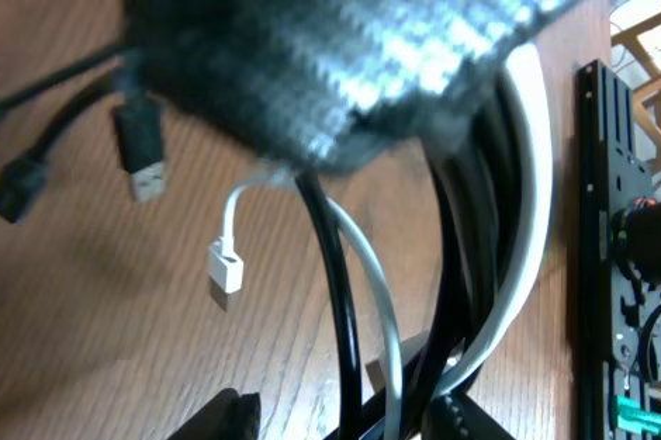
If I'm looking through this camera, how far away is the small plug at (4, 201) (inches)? Roughly 7.0 in
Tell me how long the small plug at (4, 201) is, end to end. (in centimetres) Roughly 2.6 cm
